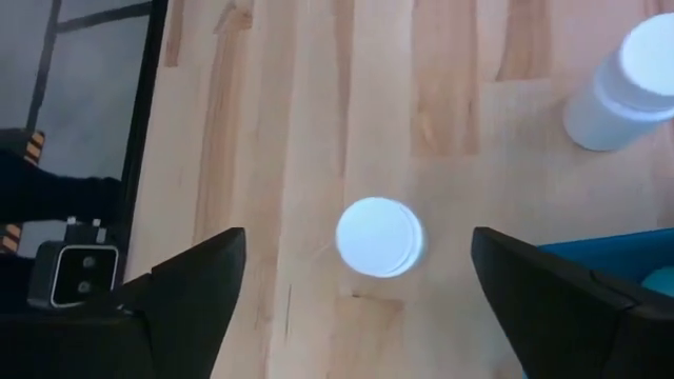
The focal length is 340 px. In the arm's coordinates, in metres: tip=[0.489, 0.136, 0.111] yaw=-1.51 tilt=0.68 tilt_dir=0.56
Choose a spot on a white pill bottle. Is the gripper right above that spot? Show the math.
White pill bottle: at (621, 105)
Where the gripper would land: (397, 251)
Error right in the picture ≈ 0.098 m
Error up in the picture ≈ 0.062 m
Picture right, in the arm's axes = (cos(yaw), sin(yaw)) = (cos(-1.51), sin(-1.51)) = (0.061, -0.998)
Picture up, in the arm's axes = (-sin(yaw), cos(yaw)) = (0.998, 0.061)
Move = error right × picture right + error up × picture up = 0.098 × (0.061, -0.998) + 0.062 × (0.998, 0.061) = (0.068, -0.094) m
New position = tip + move = (0.489, 0.136) + (0.068, -0.094) = (0.557, 0.042) m
Length of the move = √(0.068² + (-0.094)²) = 0.116 m
Lined up (within 0.02 m)? 0.116 ≥ 0.02, so no
